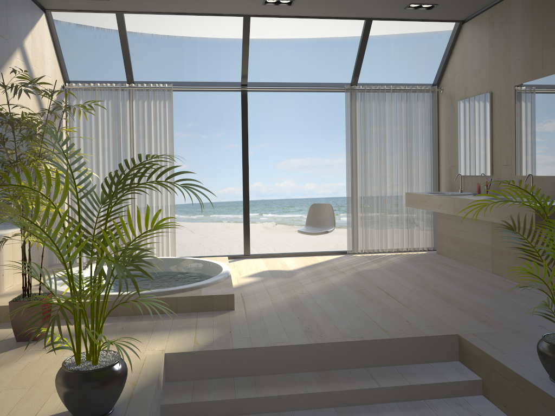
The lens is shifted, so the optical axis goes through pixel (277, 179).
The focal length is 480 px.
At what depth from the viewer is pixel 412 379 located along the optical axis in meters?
2.80

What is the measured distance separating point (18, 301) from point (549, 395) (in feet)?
9.88

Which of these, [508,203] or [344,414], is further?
[508,203]

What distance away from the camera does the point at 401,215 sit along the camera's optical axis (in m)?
6.02

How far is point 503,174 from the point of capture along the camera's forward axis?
481 cm

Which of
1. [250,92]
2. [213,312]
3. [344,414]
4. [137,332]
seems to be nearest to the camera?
[344,414]

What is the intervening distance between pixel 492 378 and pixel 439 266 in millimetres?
2562

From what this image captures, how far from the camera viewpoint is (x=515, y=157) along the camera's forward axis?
4620mm

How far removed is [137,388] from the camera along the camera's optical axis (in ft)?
7.75

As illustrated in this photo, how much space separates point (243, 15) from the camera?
17.0 feet

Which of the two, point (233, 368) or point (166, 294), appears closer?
point (233, 368)

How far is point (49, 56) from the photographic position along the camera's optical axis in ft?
16.4

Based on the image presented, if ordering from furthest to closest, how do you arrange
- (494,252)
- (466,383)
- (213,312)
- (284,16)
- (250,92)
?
(250,92) > (284,16) > (494,252) > (213,312) > (466,383)

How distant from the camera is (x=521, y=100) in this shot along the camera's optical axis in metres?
4.51

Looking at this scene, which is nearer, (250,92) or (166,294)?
(166,294)

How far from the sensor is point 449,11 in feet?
16.9

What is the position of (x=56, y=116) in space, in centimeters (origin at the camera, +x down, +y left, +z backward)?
(-42, 148, -321)

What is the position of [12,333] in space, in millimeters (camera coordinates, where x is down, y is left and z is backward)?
(1036, 1772, -3211)

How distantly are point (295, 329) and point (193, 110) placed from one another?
1332 cm

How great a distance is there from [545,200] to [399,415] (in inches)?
53.5

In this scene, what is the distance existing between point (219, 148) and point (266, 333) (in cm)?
1317

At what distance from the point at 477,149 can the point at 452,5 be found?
1546 mm

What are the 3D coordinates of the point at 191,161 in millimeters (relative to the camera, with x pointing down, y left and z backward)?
(-596, 2846, -15797)
